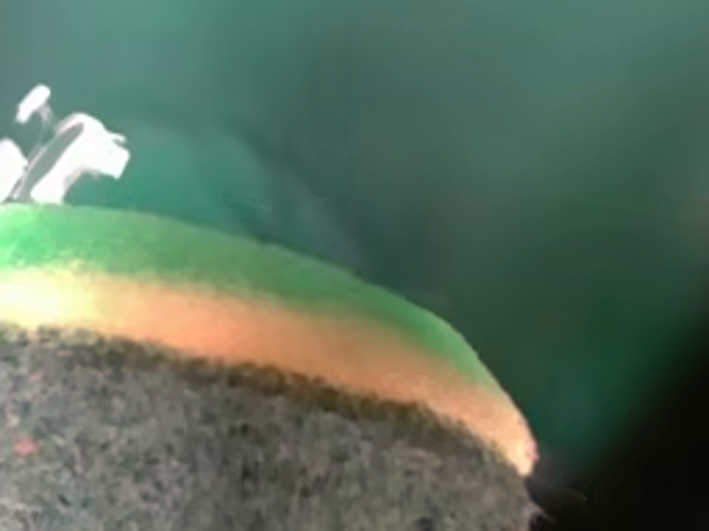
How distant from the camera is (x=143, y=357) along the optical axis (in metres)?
0.063

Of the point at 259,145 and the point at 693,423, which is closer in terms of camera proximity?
the point at 259,145

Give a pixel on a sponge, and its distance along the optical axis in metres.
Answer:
(198, 465), 0.066 metres

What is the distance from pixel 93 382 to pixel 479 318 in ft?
0.269

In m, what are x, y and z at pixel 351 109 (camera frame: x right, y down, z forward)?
(-0.001, -0.020, 0.123)

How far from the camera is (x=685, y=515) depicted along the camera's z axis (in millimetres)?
147

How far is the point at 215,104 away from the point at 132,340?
6.2 centimetres

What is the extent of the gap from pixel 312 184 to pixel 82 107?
0.107 ft

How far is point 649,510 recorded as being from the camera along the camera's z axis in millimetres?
148

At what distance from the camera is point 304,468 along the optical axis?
68 millimetres

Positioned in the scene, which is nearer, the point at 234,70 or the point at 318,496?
the point at 318,496

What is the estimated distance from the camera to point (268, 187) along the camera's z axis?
0.407 ft

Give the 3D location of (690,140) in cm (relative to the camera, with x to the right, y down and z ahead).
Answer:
(4.4, -1.6, 13.3)

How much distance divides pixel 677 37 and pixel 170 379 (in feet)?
0.297

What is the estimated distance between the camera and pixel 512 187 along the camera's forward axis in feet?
0.428

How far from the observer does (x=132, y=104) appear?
117mm

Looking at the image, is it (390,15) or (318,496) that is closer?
(318,496)

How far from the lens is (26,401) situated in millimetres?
63
